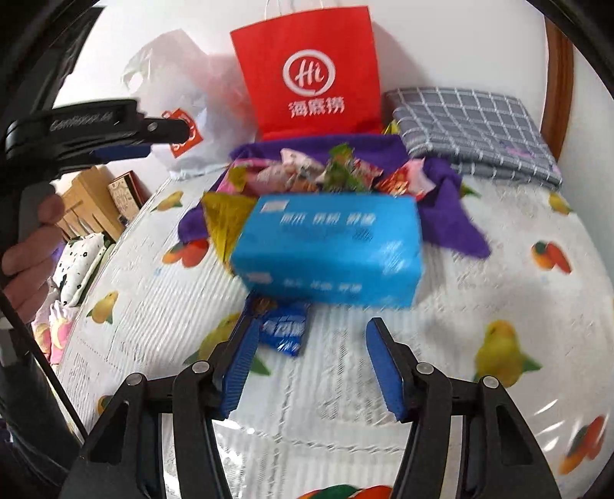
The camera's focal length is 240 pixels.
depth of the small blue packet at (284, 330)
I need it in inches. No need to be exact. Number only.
7
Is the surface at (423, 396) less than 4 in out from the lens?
yep
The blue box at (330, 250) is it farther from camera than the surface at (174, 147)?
nope
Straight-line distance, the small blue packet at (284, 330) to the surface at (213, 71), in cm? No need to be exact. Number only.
46
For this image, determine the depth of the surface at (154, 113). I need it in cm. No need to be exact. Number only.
32
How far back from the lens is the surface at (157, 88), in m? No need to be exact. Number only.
0.26
